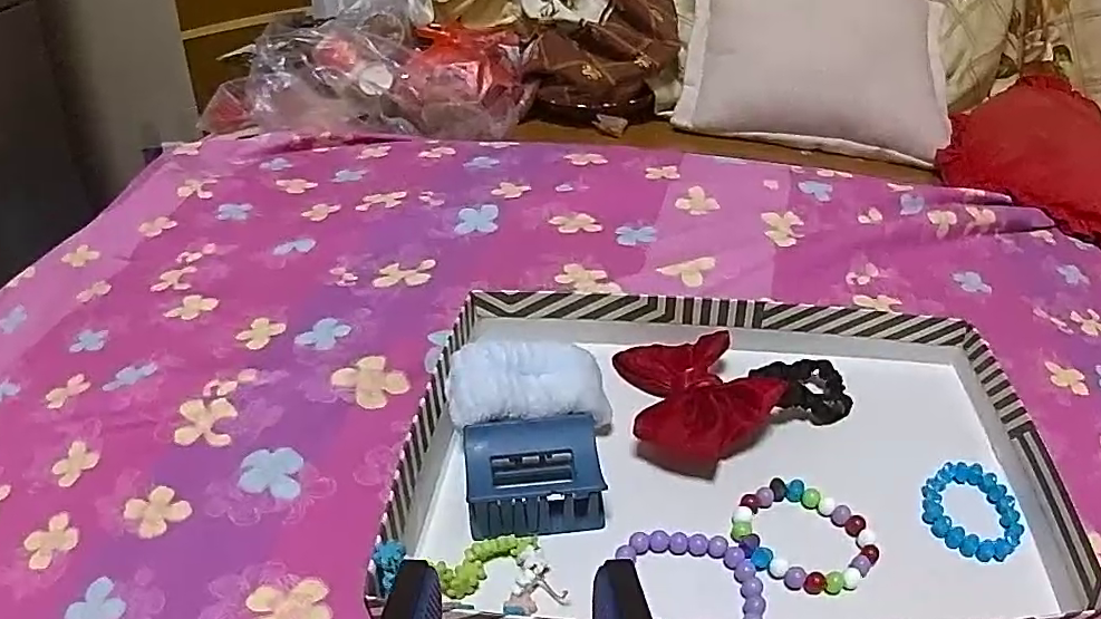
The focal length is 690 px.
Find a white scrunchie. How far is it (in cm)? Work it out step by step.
Location: (528, 381)
Edge pixels: (446, 383), (603, 379)
Size in pixels = sqrt((603 - 446)^2 + (383 - 379)^2) = 157 px
Physical size ≈ 8.1 cm
Distance from the camera = focal length * physical size / size in pixels = 690 * 8.1 / 157 = 35.6 cm
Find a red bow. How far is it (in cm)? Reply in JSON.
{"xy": [695, 400], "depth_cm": 36.1}
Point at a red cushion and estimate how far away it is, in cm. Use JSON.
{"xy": [1078, 181], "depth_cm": 58.1}
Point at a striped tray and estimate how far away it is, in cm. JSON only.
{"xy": [1015, 436], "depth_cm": 31.5}
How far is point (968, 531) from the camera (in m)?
0.30
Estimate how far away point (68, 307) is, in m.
0.54
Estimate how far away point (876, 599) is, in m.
0.28
